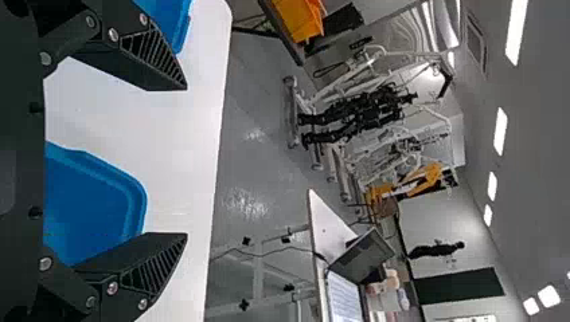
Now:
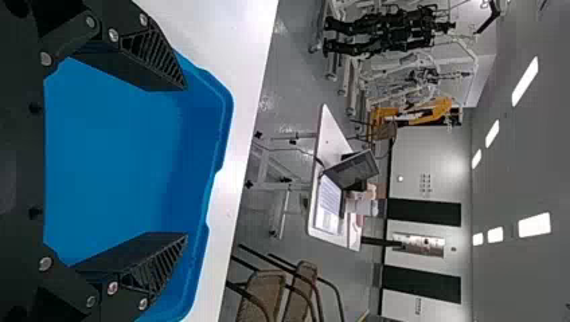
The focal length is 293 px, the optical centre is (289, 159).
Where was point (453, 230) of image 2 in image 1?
[499, 300]
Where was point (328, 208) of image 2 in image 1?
[347, 314]
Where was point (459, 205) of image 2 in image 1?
[492, 270]
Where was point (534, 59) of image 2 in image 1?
[499, 110]
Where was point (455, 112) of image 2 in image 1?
[448, 173]
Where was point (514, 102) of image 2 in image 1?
[499, 152]
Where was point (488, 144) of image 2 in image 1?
[493, 197]
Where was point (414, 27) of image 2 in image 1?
[381, 104]
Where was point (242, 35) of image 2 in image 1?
[179, 120]
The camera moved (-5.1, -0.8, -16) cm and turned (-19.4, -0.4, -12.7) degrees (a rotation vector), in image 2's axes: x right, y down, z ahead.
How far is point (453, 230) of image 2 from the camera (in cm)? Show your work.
Same point in image 1: (499, 300)
Lens distortion: small
Without the rotation = (499, 300) rotated by (19.4, 0.4, 12.7) degrees = (456, 229)
Parallax in x = 456 - 453 = 3 px, too small to triangulate
Depth ≈ 750.3 cm
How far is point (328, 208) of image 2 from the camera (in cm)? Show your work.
Same point in image 1: (347, 314)
Lens distortion: small
Without the rotation = (347, 314) rotated by (19.4, 0.4, 12.7) degrees = (321, 211)
Parallax in x = 321 - 328 = -7 px, too small to triangulate
Depth ≈ 138.5 cm
